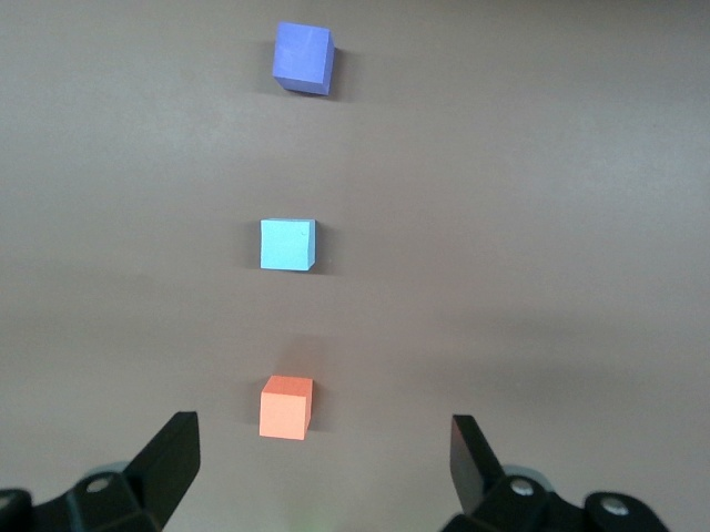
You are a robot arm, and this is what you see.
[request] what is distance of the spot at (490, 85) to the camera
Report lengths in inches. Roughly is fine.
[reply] 21
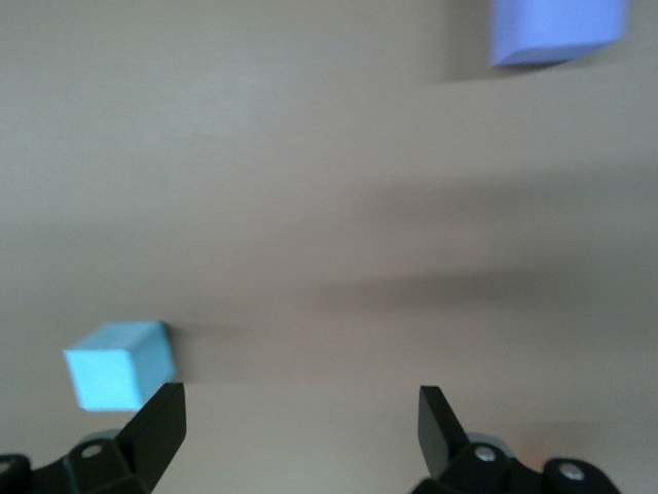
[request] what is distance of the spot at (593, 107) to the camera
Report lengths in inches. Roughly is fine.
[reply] 12
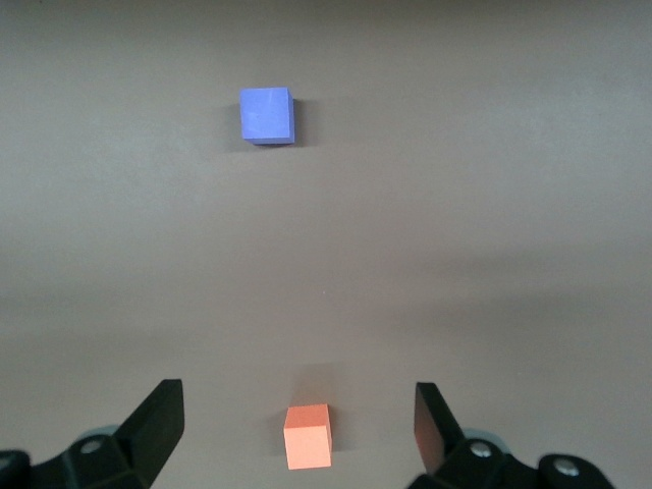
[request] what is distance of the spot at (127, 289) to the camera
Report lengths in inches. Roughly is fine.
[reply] 23
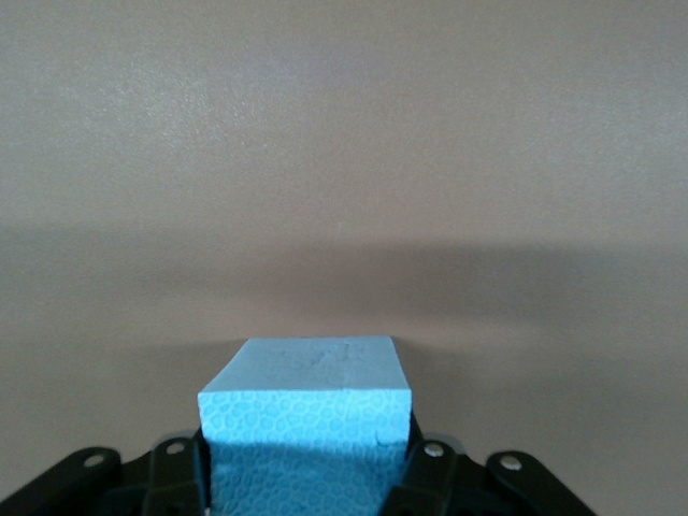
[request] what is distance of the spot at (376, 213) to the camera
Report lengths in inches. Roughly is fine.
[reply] 7
